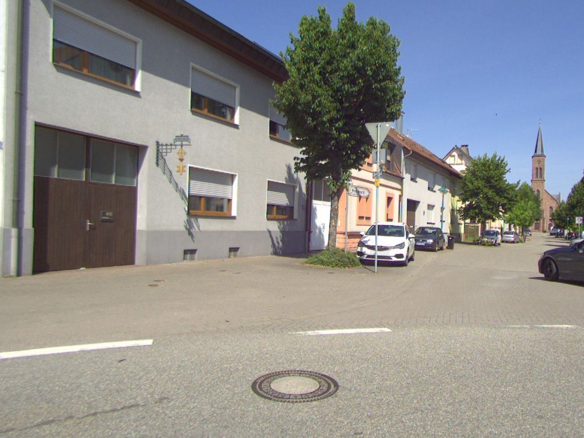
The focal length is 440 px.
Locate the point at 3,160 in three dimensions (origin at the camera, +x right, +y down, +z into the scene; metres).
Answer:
(-5.80, -1.14, 9.73)

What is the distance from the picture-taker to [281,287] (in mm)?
9411

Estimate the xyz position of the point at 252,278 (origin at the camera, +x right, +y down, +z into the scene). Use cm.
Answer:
(-91, 135, 1053)

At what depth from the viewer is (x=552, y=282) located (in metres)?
10.5

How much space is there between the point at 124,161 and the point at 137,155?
27.7 inches

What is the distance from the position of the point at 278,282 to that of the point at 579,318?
609 cm

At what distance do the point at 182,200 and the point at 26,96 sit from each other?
15.5 ft

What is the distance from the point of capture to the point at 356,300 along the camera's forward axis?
8196 mm

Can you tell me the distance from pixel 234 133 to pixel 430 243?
47.7 ft

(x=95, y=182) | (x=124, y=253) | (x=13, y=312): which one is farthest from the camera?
(x=124, y=253)

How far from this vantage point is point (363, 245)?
1471cm

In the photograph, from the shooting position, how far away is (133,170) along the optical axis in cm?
1277

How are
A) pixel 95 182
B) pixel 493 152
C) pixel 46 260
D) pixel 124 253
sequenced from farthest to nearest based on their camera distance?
pixel 493 152 > pixel 124 253 > pixel 95 182 > pixel 46 260

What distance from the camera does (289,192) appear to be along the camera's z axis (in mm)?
19155

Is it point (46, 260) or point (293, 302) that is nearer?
point (293, 302)

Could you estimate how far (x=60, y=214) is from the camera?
1108 centimetres

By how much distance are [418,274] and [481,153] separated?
34.4 metres

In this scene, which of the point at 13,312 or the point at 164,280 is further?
the point at 164,280

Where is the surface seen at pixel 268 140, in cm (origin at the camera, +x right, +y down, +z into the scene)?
(-87, -291, 1740)

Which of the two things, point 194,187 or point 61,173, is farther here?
point 194,187

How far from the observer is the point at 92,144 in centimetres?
1184

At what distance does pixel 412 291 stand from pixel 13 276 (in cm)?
833

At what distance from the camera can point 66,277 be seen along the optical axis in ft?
33.0
